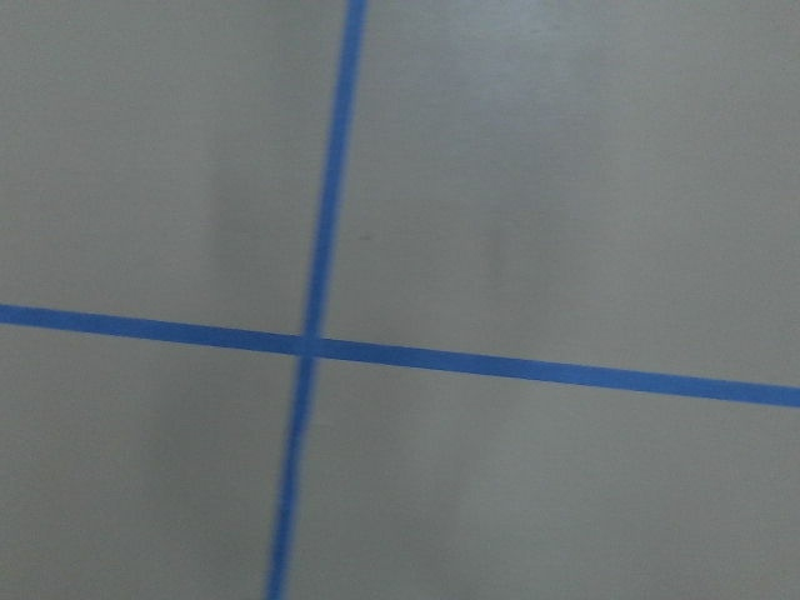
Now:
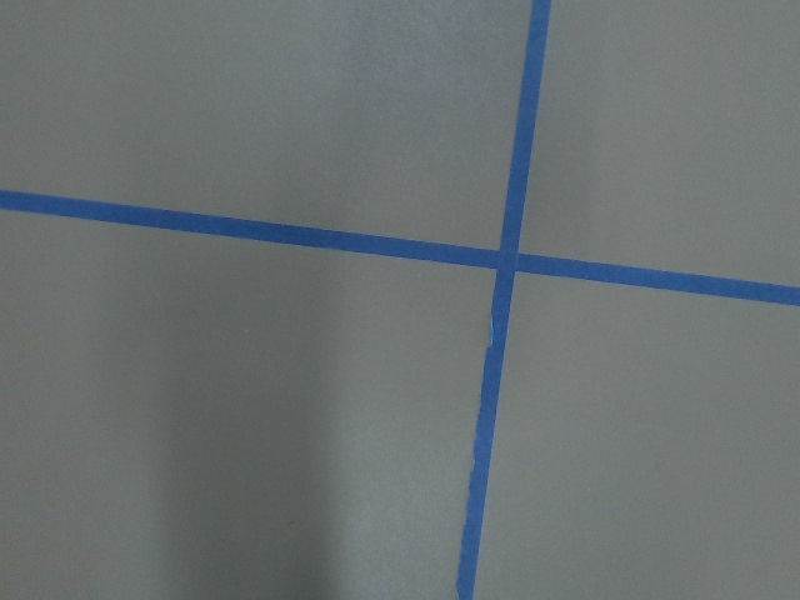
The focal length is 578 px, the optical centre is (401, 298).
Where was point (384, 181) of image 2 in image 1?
out of view
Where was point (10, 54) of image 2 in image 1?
[585, 221]
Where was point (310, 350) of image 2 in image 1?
out of view
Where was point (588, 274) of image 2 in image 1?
out of view
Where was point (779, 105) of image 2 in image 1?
out of view
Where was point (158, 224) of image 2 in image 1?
[740, 396]
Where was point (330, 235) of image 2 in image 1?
out of view
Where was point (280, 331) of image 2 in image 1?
out of view
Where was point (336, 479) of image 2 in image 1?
out of view
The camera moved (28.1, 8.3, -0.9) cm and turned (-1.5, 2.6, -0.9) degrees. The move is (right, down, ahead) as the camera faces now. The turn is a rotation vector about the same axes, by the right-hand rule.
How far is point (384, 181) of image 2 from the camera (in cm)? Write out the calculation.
Match in image 1: out of view, so can't triangulate
Depth ≈ 30.5 cm
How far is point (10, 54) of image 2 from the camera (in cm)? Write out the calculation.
Match in image 1: (585, 221)
Lens distortion: small
Without the rotation = (585, 221) rotated by (1.5, -2.6, 0.9) degrees = (558, 209)
Disparity in x = 558 − 10 = 548 px
Pixels from centre = 558 − 401 = 157 px
Depth = (focal length × move right − pixels from centre × move ahead) ÷ disparity = (578 × 28.1 − 157 × (-0.9)) ÷ 548 = (16241.8 − (-141.3)) ÷ 548 = 16383.1 ÷ 548 = 29.9 cm
